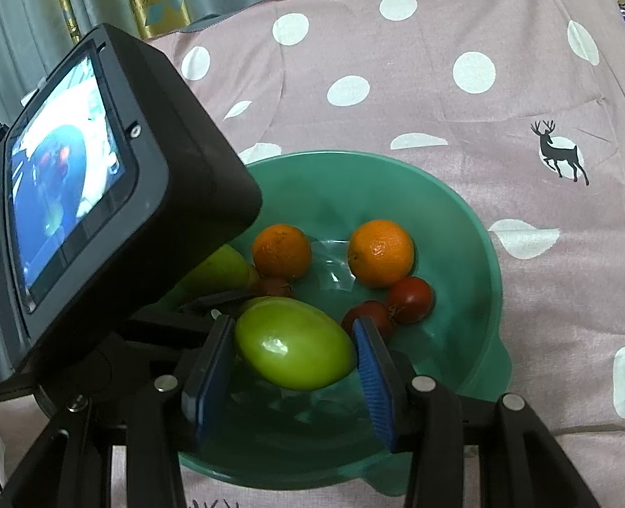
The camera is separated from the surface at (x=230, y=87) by 519 mm.
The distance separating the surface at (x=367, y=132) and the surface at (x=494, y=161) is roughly 163 mm.
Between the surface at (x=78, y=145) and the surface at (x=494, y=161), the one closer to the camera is the surface at (x=78, y=145).
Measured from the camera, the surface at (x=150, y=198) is 44 mm away.
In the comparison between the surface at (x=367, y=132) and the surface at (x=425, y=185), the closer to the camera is the surface at (x=425, y=185).
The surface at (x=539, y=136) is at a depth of 310 mm.
